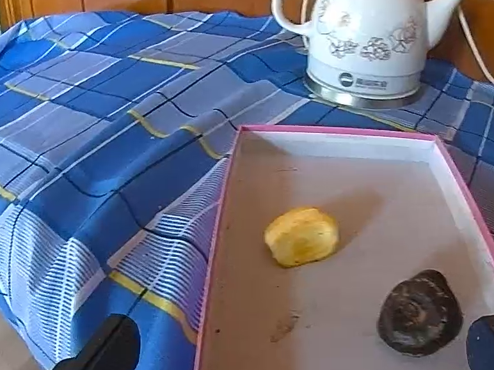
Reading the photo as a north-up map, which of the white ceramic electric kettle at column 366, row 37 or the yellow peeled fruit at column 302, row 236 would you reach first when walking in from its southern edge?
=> the yellow peeled fruit
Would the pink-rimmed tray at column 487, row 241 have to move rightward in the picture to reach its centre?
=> no
